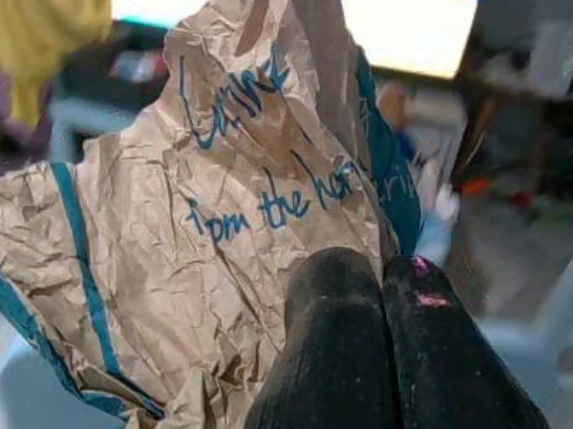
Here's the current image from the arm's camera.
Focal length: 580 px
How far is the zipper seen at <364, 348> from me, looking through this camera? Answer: I don't see the zipper anywhere in the frame.
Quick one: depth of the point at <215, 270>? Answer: Around 5.1 in.
